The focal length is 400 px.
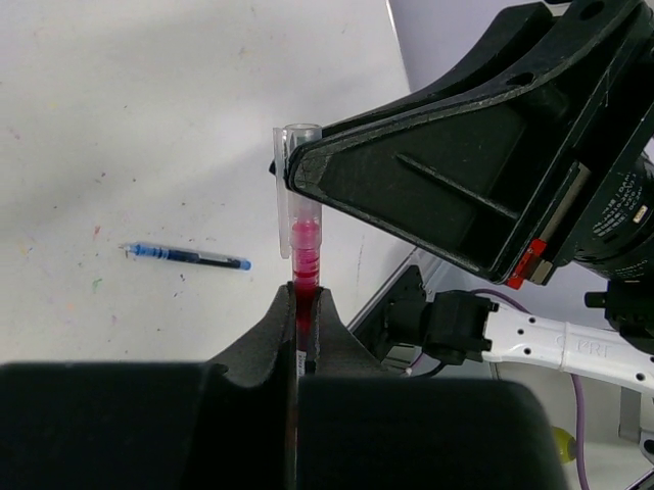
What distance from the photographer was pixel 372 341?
21.23 inches

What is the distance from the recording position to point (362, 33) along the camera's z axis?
1.753ft

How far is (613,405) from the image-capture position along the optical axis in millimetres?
757

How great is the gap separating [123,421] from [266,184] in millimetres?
395

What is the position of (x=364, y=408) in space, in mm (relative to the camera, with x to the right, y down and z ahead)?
(3, 13, 32)

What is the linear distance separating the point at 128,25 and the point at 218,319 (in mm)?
255

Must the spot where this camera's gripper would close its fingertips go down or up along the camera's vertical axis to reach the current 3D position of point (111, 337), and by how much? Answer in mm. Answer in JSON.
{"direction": "down", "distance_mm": 51}

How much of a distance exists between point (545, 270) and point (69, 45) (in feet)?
1.076

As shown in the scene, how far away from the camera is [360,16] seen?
53.0 centimetres

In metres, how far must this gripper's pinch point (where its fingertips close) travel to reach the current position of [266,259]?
0.273

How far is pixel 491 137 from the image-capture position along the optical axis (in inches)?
5.33

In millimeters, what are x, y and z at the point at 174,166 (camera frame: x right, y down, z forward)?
(-128, -69, 338)

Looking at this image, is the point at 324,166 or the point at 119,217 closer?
the point at 324,166

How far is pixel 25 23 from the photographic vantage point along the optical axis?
0.259m

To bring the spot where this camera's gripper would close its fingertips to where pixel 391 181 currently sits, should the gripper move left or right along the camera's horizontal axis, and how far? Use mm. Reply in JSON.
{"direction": "right", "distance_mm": 27}

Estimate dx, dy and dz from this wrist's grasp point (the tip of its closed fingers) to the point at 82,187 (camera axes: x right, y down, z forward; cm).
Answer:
(-16.9, -6.1, 13.6)

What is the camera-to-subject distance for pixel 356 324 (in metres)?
0.531

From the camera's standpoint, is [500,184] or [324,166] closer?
[324,166]

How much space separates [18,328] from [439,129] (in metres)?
0.286

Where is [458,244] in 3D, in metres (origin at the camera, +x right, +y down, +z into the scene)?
(0.048, -0.001, 0.145)

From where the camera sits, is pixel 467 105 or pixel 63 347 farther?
pixel 63 347

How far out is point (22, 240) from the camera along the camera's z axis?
10.23 inches

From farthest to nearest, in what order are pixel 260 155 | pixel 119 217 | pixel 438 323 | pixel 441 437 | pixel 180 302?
pixel 438 323 > pixel 260 155 > pixel 180 302 > pixel 119 217 > pixel 441 437

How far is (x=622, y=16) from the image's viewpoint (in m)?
0.121

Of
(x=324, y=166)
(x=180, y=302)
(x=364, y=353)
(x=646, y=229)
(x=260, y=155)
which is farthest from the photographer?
(x=260, y=155)

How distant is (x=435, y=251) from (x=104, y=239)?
25.9 cm

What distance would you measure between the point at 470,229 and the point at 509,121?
39 millimetres
